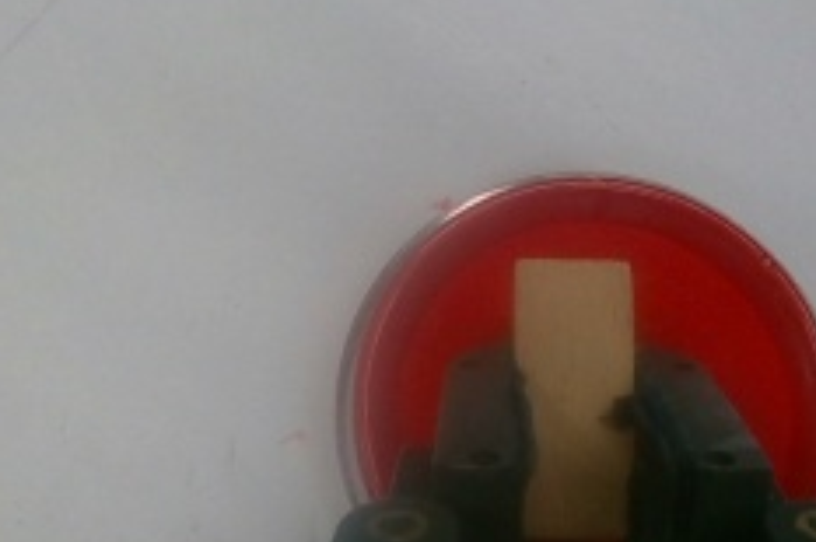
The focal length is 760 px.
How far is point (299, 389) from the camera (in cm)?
13.0
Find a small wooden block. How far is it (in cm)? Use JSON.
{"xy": [572, 389], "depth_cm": 9.4}
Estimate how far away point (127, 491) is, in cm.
12.4
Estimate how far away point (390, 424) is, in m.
0.115
